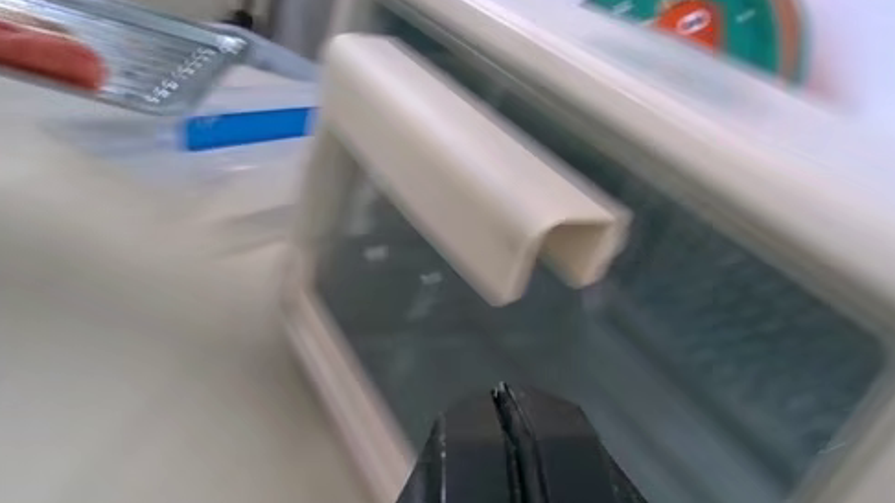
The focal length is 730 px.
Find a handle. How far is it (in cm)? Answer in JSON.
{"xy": [490, 199], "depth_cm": 17.3}
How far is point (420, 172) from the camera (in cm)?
19.9
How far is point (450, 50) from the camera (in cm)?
24.3
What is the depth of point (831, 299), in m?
0.151
